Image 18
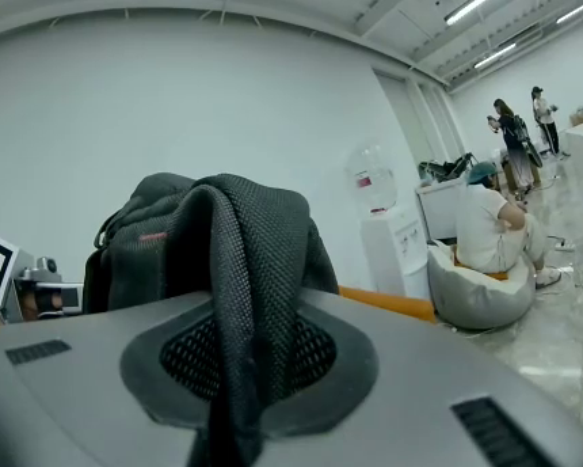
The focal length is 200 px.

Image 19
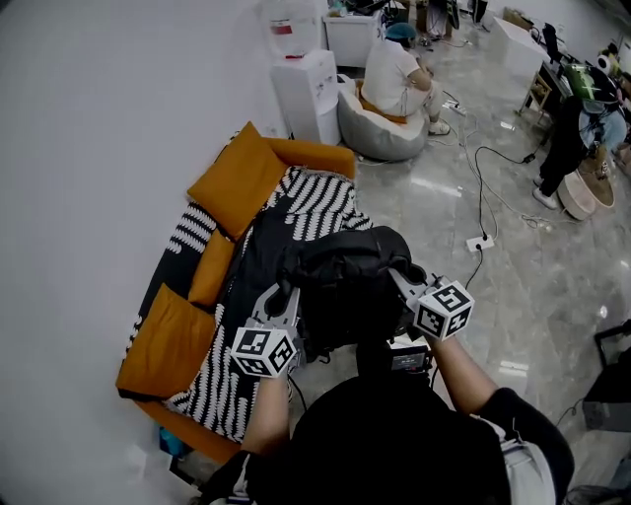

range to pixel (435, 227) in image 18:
2082 millimeters
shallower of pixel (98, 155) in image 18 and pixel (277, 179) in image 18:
pixel (98, 155) in image 18
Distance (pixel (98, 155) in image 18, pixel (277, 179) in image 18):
997 millimeters
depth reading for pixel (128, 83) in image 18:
709 millimeters
